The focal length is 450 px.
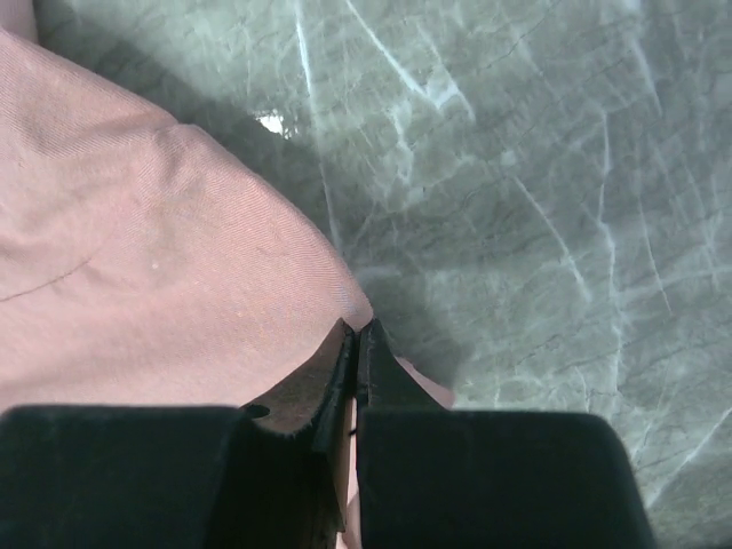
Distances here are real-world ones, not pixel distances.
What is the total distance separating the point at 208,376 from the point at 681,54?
0.202m

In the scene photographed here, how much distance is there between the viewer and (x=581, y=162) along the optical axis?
0.148 m

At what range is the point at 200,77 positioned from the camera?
5.59 inches

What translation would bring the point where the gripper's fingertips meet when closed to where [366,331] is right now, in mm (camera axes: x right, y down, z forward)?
(3, -2, -23)

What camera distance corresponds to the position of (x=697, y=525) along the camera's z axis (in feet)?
0.705

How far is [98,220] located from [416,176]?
113 mm

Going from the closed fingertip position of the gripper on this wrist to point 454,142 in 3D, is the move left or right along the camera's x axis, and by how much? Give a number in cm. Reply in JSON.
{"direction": "right", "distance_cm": 3.1}

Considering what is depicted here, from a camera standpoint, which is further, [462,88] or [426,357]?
[426,357]

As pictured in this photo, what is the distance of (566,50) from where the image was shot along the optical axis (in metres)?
0.134

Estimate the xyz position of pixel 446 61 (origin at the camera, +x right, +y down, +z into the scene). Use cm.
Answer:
(2.2, -6.5, 13.7)

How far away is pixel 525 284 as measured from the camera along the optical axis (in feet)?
0.547

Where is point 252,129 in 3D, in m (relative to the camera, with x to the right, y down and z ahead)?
(-0.041, -0.047, 0.148)

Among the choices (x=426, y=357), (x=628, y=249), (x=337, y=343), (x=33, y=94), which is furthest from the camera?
(x=426, y=357)

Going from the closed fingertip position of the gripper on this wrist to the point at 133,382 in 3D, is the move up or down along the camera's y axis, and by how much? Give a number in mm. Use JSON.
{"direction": "down", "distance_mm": 29}

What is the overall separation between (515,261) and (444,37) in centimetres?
7.9

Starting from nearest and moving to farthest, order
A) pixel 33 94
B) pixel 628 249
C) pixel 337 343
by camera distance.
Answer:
pixel 337 343, pixel 33 94, pixel 628 249

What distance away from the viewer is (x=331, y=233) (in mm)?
162

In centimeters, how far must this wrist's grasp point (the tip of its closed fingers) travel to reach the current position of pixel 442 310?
3.9

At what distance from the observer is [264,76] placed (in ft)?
0.463

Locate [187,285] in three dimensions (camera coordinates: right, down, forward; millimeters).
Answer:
(-71, 5, 168)

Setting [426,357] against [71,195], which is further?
[426,357]

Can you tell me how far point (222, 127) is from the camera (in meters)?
0.148

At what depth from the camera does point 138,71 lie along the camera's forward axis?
0.466ft

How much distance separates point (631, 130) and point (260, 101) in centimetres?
12.0

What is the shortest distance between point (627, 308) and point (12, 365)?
0.253 meters
